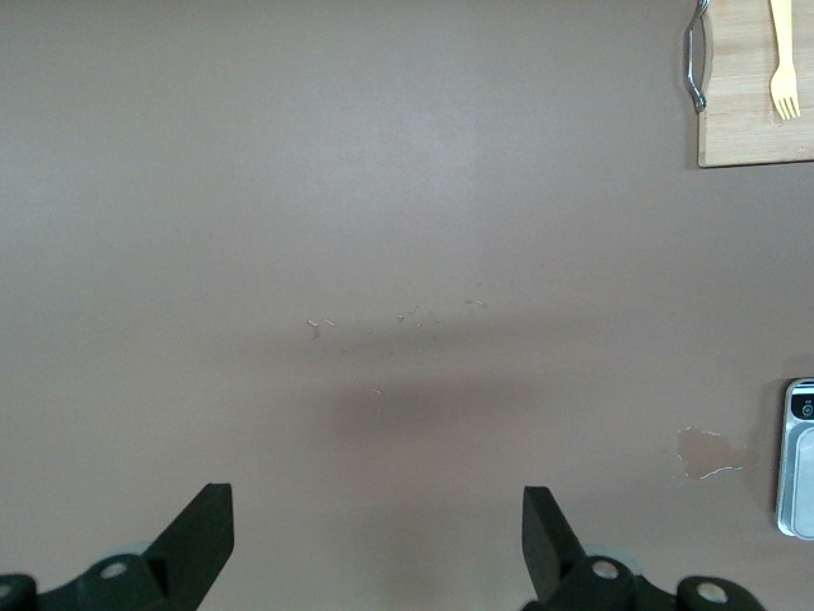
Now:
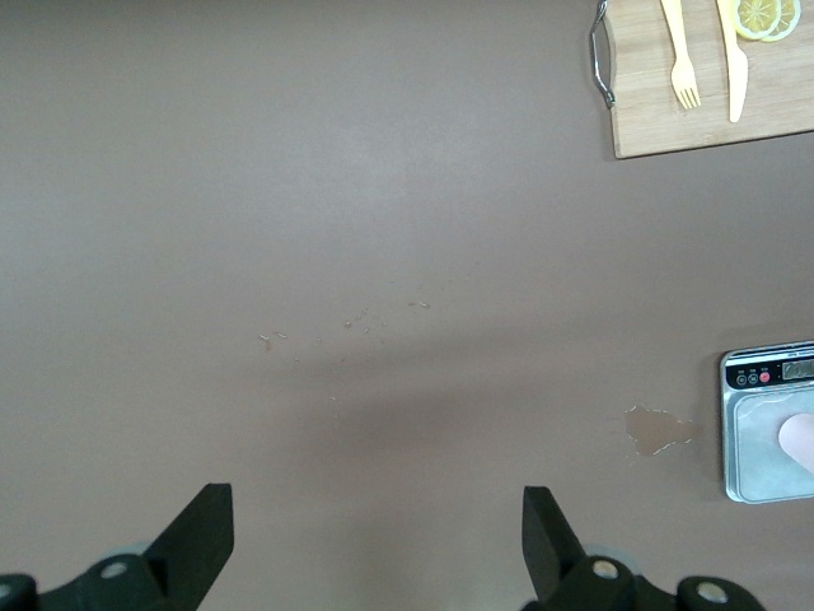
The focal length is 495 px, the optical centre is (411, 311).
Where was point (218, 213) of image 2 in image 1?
[277, 191]
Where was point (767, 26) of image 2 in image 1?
out of view
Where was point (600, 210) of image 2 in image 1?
[676, 220]
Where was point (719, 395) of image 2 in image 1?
[780, 423]
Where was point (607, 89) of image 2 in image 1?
[698, 93]
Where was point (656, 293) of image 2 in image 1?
[725, 312]
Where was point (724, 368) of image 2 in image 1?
[790, 396]
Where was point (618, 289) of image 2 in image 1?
[686, 304]
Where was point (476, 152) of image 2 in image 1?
[552, 148]
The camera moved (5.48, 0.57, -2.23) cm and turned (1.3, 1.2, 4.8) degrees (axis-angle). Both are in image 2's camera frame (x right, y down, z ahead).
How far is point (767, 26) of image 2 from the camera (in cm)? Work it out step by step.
Same point in image 1: out of view, so can't triangulate
Depth by eye ≈ 55.5 cm
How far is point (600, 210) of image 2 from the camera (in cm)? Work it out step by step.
Same point in image 1: (676, 220)
Lens distortion: small
Corrected for the turn = (676, 220) rotated by (-1.3, -1.2, -4.8) degrees = (654, 211)
Shift in x = 654 - 600 = 54 px
Pixels from centre = 654 - 411 = 243 px
Depth = (focal length · move right - pixels from centre · move ahead) / shift = (495 · 5.48 - 243 · (-2.23)) / 54 = (2712.6 - (-541.89)) / 54 = 3254.49 / 54 = 60.3 cm
